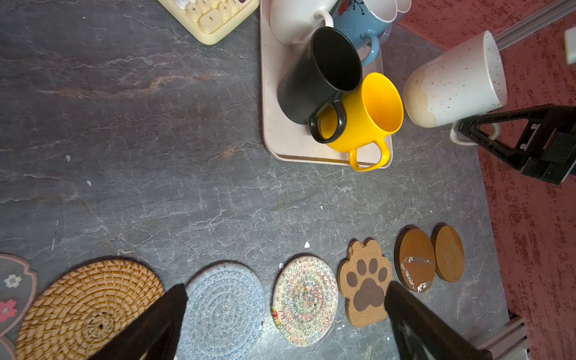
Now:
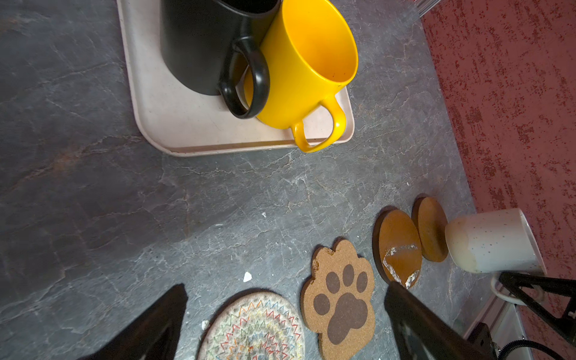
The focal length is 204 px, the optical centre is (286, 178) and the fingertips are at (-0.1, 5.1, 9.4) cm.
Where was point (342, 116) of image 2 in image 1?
[387, 152]
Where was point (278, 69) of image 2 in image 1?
[350, 118]
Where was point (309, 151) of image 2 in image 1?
[358, 170]
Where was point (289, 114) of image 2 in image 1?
[350, 144]
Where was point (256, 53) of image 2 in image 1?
[341, 108]
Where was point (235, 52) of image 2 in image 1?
[326, 105]
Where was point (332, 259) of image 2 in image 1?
[363, 251]
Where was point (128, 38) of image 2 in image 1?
[263, 86]
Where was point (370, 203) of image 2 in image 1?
[396, 219]
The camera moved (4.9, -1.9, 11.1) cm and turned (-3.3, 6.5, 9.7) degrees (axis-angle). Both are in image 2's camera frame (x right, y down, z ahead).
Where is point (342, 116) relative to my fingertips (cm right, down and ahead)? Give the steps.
Match in image 1: (387, 152)
Lens distortion: small, but non-square pixels can throw off triangulation
Estimated depth ≈ 18.0 cm
Right of the camera ≈ 5.0 cm
Down from the camera ≈ -5.1 cm
From the fingertips = (right, down, depth) - fingertips = (5.0, -5.1, 18.0) - (-0.1, 5.1, 9.4) = (5.1, -10.2, 8.6) cm
Would the fingertips close on that exact spot? no
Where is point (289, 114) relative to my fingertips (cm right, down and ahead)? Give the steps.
Match in image 1: (350, 144)
Lens distortion: small
With the camera's turn undone = (350, 144) rotated by (3.3, -6.5, -9.7) degrees = (319, 125)
Shift in x = 319 - 289 = 30 px
Pixels from centre = 319 - 286 = 33 px
Depth = (focal length · move right - pixels from centre · move ahead) / shift = (204 · 4.9 - 33 · 11.1) / 30 = (999.6 - 366.3) / 30 = 633.3 / 30 = 21.1 cm
Right of the camera ≈ 0.3 cm
Down from the camera ≈ -6.2 cm
From the fingertips = (right, down, depth) - fingertips = (0.3, -6.2, 21.1) - (-0.1, 5.1, 9.4) = (0.4, -11.3, 11.7) cm
Would the fingertips close on that exact spot? no
